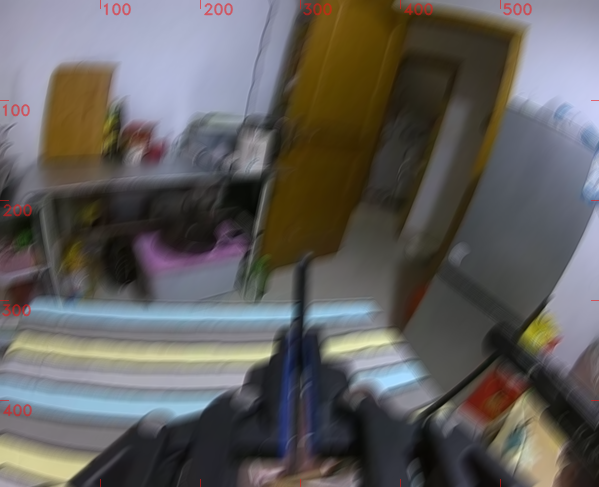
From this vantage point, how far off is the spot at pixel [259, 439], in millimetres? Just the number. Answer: 65
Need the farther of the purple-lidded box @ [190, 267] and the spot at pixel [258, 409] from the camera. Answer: purple-lidded box @ [190, 267]
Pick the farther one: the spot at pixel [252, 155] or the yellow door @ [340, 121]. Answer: yellow door @ [340, 121]
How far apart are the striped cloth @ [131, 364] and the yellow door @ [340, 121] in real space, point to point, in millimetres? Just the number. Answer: 1649
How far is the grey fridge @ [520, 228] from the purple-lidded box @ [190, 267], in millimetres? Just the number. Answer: 1409
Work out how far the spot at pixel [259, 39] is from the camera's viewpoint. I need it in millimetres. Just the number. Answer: 1396
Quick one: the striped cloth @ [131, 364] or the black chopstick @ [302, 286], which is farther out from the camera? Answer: striped cloth
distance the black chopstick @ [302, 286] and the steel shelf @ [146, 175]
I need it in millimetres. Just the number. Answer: 1142
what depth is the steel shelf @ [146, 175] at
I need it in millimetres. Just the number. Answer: 1048
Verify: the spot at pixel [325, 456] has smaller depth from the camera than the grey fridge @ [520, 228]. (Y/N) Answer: Y
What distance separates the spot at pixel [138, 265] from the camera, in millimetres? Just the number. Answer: 1486
